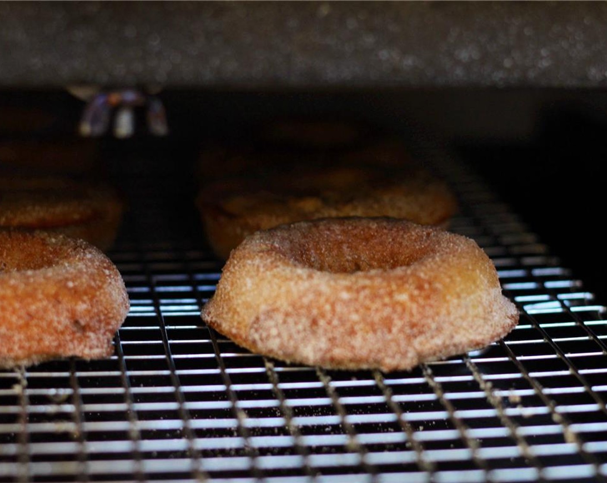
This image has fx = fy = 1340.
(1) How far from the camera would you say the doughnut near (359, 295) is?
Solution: 34.0 centimeters
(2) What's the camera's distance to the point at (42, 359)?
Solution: 34.1 centimeters
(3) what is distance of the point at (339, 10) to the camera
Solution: 29.5 centimeters
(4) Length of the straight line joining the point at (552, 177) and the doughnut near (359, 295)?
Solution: 17.3 centimeters
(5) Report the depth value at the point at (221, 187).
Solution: 44.3 centimeters
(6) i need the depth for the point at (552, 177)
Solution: 49.1 centimeters
